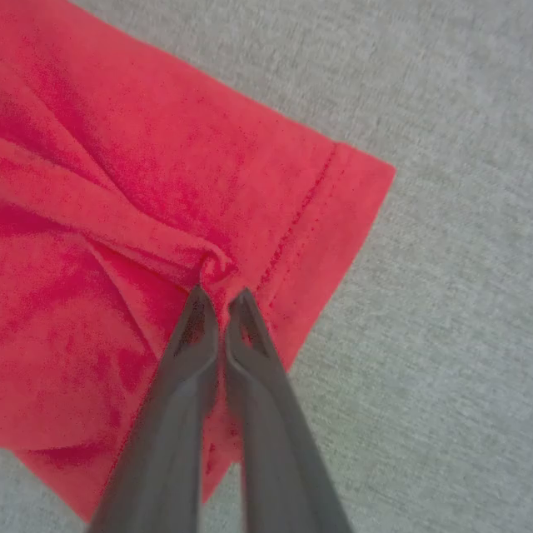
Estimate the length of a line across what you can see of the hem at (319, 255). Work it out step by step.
Real span ≈ 2.0 cm
Endpoints: (285, 236), (346, 271)
Span in pixels = √((346 - 285)² + (271 - 236)²) = 70 px
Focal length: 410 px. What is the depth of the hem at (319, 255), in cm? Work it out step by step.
Distance from the camera = focal length × real span / span in pixels = 410 × 2.0 / 70 = 11.7 cm
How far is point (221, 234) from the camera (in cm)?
11.8
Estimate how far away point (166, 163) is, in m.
0.119
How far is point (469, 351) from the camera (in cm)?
12.2
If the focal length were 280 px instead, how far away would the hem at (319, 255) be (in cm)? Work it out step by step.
Distance from the camera = focal length × real span / span in pixels = 280 × 2.0 / 70 = 8.0 cm
